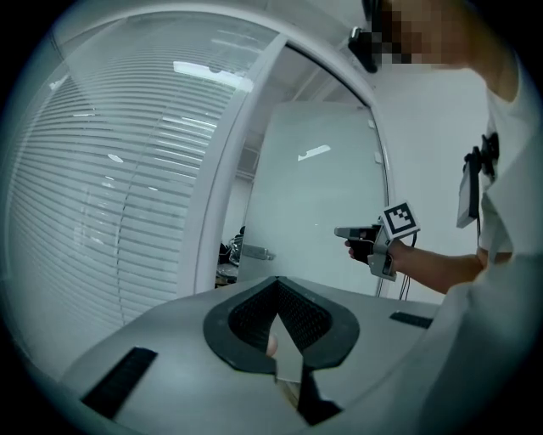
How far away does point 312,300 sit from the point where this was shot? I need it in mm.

Somewhere near 71 mm.

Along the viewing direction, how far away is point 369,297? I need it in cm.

About 6.8 cm.

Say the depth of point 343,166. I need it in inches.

Roughly 28.2 in.

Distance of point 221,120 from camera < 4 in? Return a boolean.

false

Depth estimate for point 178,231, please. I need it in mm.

About 196 mm from the camera.

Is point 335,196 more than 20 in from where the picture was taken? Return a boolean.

true

